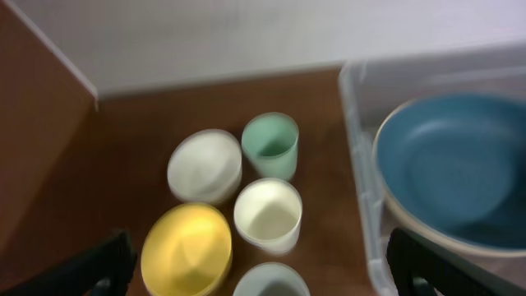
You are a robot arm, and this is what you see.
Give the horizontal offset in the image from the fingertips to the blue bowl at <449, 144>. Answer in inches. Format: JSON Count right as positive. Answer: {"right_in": 10.0}
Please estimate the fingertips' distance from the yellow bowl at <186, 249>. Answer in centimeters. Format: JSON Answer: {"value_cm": 32.4}
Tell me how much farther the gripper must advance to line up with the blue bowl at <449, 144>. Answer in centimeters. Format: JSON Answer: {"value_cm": 25.8}
